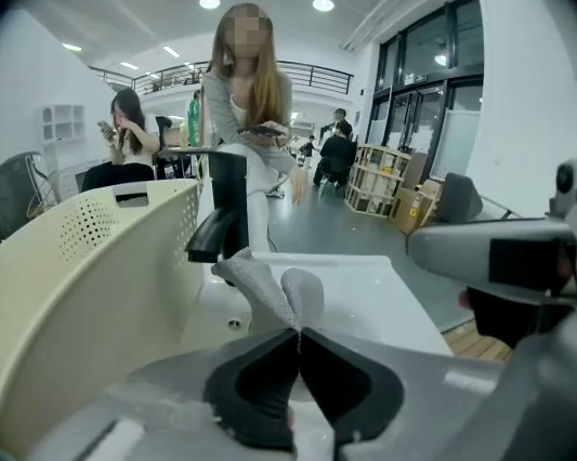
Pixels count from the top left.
Find the real distance, not the image one, between the sink near column 359, row 298 and pixel column 226, row 182. Answer in mm. 242 millimeters
In terms of depth, which comes first from the camera: pixel column 383, row 113 or the sink near column 359, row 298? The sink near column 359, row 298
If you stretched a string from pixel column 172, row 226 straight to pixel column 233, row 142, how long would it be in mm? 537 millimeters
Which of these two is further from the camera: pixel column 296, row 197, pixel column 428, row 176? Pixel column 428, row 176
If you stretched a string from pixel column 428, row 176 straight to pixel column 296, row 197, how long would it be in mm? 2917 millimeters
Along the viewing direction, how far away is pixel column 312, row 104 in mm? 4360 millimeters
Give an estimate of the distance between pixel column 383, row 113 and pixel column 312, row 104. Answer in mm. 2147 millimeters
I want to know how far pixel column 226, row 182 is from the camera. Answer in mm. 163 millimeters
